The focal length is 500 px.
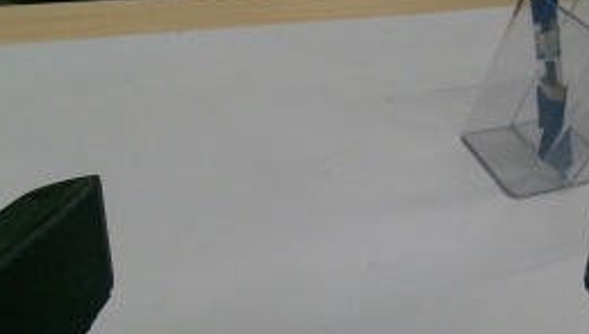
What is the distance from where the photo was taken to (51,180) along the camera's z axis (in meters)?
0.257

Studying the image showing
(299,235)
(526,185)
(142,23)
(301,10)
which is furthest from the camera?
(301,10)

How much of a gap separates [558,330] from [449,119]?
15.5 cm

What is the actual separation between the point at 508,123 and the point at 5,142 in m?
0.276

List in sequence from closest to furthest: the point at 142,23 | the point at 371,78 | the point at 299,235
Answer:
the point at 299,235 < the point at 371,78 < the point at 142,23

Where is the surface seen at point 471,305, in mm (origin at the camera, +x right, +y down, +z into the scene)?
(83, 65, 224)

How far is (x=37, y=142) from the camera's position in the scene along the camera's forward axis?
0.907 ft

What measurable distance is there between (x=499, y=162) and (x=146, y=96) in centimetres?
21.8

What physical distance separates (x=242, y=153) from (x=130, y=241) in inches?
3.23

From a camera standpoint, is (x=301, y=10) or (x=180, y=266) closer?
(x=180, y=266)

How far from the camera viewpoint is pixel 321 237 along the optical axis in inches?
9.67

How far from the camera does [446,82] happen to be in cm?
36.0

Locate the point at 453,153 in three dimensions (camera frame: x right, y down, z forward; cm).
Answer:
(9.9, -0.8, 30.3)

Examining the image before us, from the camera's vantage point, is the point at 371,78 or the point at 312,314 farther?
the point at 371,78

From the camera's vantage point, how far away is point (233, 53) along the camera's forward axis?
0.360 meters

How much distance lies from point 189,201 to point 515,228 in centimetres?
17.5

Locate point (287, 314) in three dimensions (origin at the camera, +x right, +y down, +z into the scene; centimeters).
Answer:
(-0.3, 6.5, 21.3)

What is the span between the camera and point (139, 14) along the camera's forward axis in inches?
16.56

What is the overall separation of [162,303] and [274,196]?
0.081m

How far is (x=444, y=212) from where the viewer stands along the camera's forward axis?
0.873ft

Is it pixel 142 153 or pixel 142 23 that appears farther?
pixel 142 23

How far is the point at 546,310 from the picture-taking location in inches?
8.88

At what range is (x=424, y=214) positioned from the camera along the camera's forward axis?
0.264 m
